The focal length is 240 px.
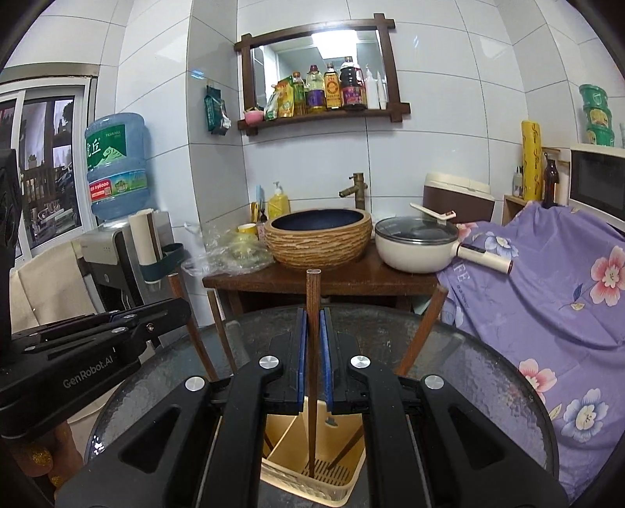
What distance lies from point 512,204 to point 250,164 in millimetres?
1284

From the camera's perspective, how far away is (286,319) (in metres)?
0.55

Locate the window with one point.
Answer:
(47, 167)

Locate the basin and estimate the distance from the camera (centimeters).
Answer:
(318, 238), 69.5 centimeters

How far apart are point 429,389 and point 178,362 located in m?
0.51

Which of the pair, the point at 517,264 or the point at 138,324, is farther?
the point at 517,264

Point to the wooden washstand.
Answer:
(351, 281)

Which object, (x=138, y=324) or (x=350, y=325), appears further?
(x=350, y=325)

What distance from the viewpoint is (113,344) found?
6.0 cm

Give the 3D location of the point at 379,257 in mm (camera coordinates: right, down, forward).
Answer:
(239, 18, 831)

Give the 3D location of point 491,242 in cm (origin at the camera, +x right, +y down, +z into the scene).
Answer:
(52.4, -2.8, 56.2)

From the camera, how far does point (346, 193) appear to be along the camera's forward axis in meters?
0.92

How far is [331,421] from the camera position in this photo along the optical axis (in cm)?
17.9

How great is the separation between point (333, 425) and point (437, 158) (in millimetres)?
1065

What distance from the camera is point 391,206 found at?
1.03 metres

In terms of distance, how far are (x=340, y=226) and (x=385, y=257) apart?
0.28 meters

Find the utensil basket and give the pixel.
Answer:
(308, 485)

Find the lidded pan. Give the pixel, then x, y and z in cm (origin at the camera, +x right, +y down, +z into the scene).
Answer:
(413, 245), at (28.1, -1.8, 62.3)

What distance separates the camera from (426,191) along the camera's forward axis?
2.748 ft

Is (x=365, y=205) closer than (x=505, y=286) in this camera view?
No

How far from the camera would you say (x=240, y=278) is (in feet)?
2.61

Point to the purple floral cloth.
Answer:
(547, 293)

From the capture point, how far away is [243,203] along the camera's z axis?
1113 millimetres
